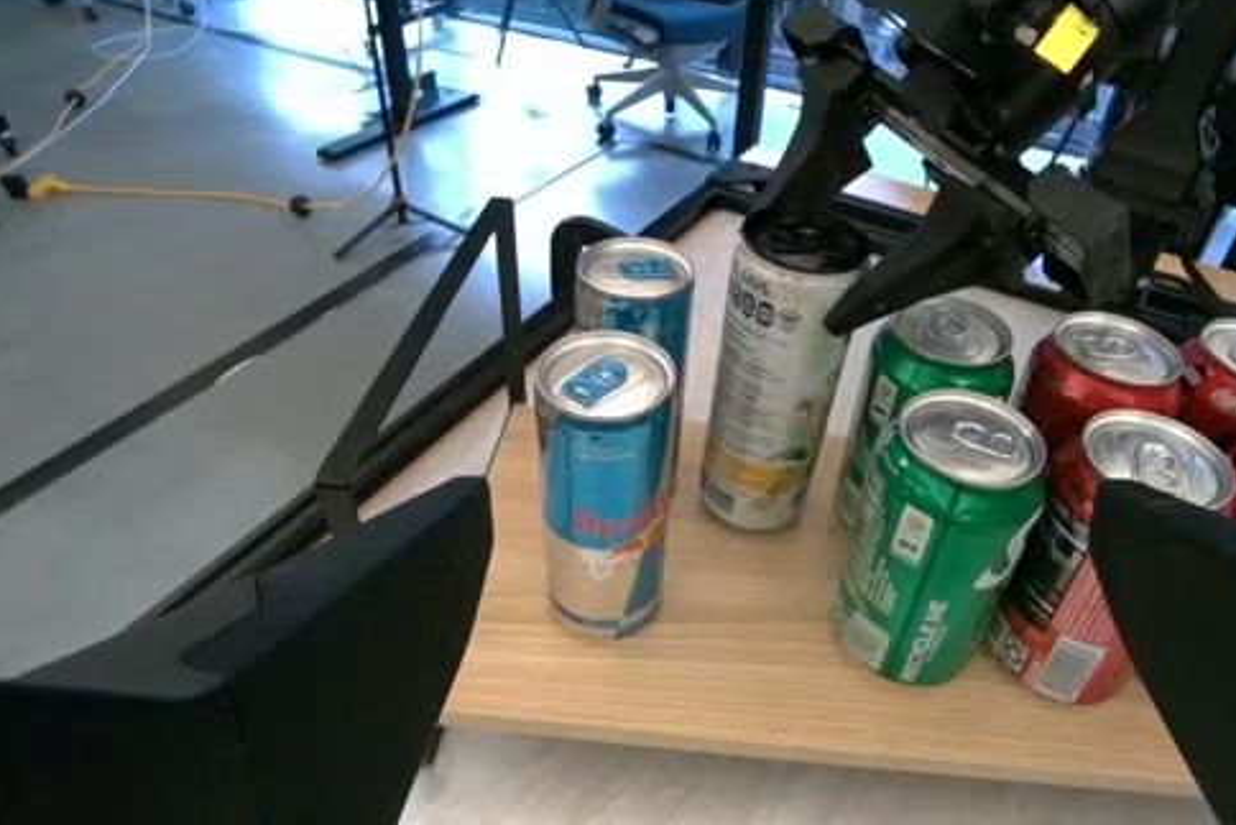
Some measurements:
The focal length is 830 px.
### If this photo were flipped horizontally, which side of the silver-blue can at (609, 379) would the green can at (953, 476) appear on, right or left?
left

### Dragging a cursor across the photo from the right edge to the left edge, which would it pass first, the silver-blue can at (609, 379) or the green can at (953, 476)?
the green can

